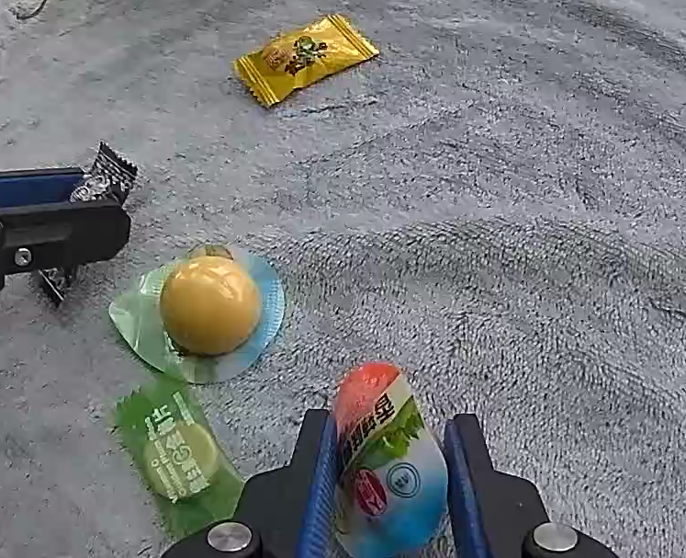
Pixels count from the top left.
depth of the spot at (174,245) It's about 17 centimetres away.
Estimate how far the spot at (547,381) lies from the spot at (174,245) in the physical scene. Approximately 12 centimetres.
Could you figure out which of the spot at (547,381) and the spot at (73,329) is farther away? The spot at (73,329).
What's the distance to the spot at (604,353) from the camera position? The camera is 13 centimetres from the spot at (604,353).
